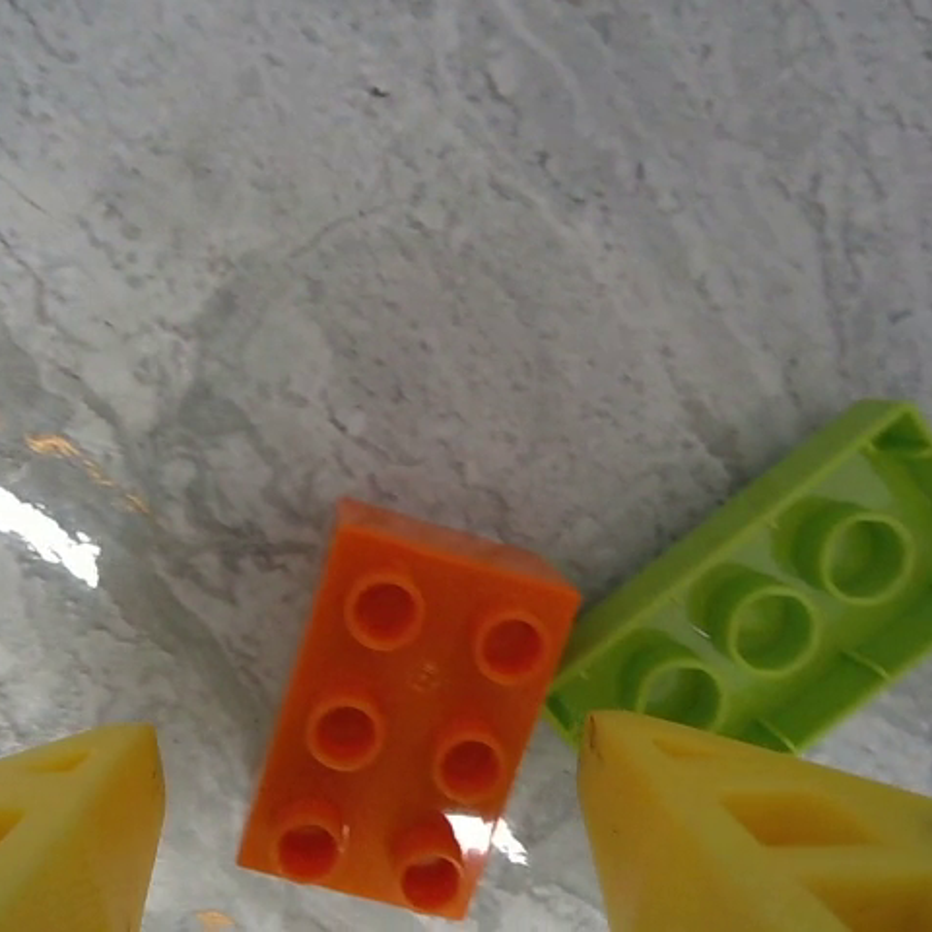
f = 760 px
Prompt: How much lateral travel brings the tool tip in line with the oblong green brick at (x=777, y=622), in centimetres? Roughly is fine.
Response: 6 to the right

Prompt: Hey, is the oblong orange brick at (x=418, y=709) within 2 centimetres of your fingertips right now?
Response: yes

